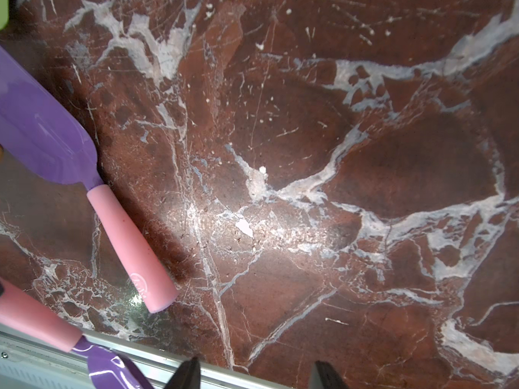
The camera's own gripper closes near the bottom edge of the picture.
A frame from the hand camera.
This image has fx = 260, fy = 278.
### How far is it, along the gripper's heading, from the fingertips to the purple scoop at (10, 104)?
13.8 cm

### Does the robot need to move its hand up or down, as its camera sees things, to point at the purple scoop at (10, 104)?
up

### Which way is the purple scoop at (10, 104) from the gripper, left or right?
left

